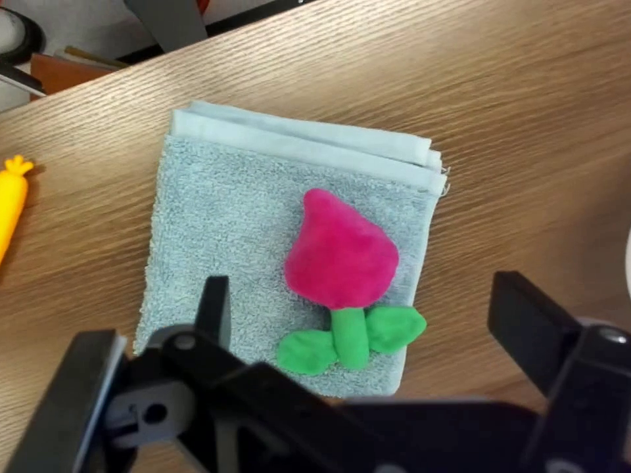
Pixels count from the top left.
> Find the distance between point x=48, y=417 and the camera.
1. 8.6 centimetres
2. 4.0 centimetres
1
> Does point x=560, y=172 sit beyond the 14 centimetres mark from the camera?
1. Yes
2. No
1
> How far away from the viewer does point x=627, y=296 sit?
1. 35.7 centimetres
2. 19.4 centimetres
1
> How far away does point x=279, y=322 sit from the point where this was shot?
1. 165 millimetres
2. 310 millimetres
2
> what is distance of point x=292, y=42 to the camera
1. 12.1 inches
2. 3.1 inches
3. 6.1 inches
1
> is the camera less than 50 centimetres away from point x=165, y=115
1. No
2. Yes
2
